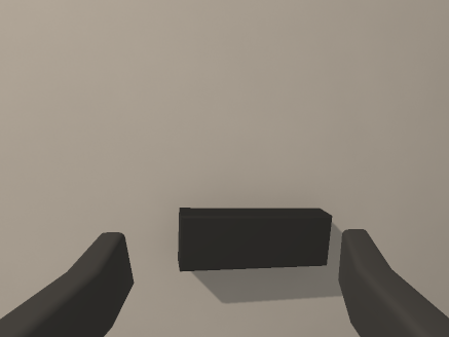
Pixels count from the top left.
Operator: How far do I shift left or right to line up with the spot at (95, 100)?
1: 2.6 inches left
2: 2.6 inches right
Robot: 1
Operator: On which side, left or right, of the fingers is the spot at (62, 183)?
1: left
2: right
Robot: 1
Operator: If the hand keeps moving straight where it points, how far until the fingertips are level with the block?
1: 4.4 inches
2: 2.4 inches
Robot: 2
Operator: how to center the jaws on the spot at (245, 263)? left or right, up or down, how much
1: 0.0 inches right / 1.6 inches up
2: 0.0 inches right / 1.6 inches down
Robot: 2
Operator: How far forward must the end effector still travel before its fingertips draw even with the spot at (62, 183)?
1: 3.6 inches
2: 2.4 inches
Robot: 2
